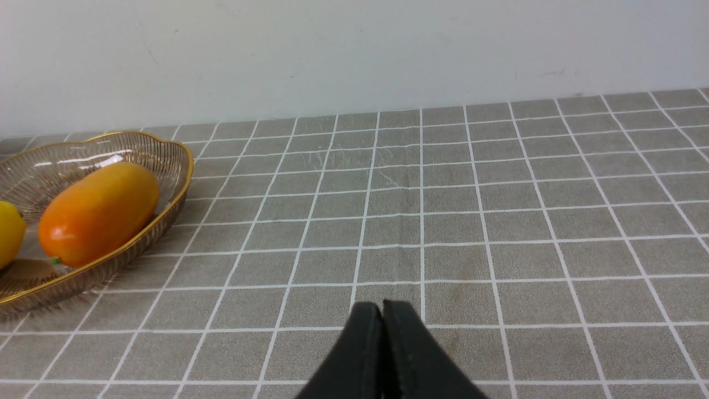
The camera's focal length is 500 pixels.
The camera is 0.246 metres above the table.
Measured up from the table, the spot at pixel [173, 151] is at 0.030 metres.
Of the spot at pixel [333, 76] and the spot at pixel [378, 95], the spot at pixel [378, 95] is lower.
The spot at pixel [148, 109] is 0.019 metres above the table.
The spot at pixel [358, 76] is 0.044 metres above the table.
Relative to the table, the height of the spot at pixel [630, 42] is 0.058 metres.
